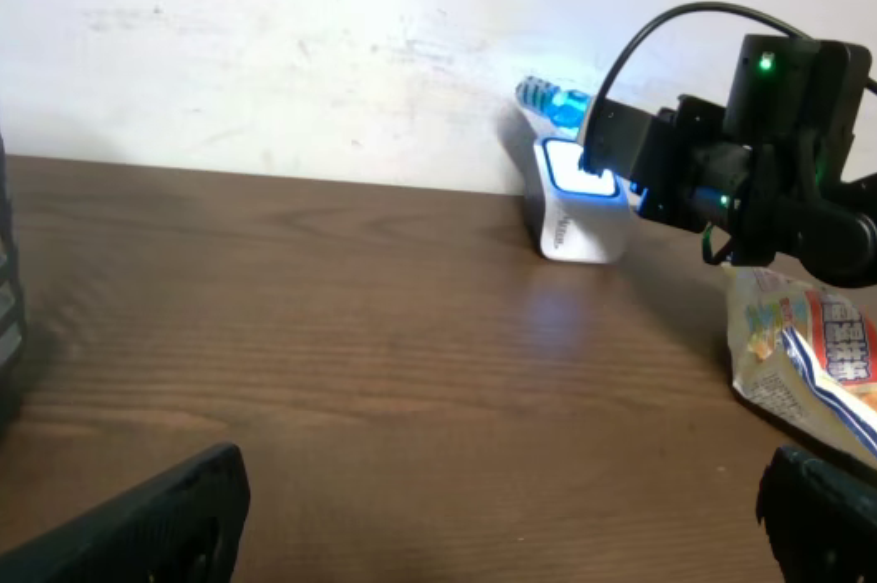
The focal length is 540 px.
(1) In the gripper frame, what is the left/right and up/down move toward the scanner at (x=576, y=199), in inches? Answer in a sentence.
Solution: The sideways and vertical offset from the gripper's axis to the scanner at (x=576, y=199) is 2.7 inches to the right and 2.9 inches down.
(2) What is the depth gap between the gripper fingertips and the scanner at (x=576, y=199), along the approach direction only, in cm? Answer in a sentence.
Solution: Only counting the approach direction, the scanner at (x=576, y=199) is forward of the fingertip plane by 41.1 centimetres.
